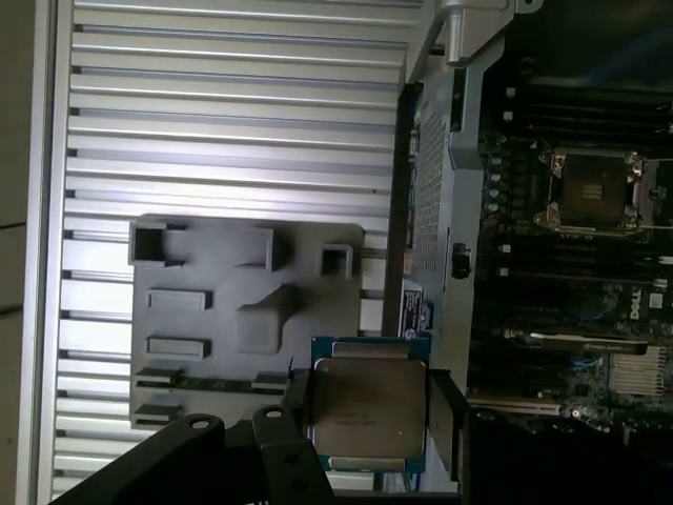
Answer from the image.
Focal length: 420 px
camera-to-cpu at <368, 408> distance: 15.6 cm
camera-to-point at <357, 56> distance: 39.5 cm
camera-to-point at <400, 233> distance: 38.1 cm
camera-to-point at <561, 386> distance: 37.8 cm
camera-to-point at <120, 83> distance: 40.0 cm
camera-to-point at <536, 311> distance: 37.7 cm
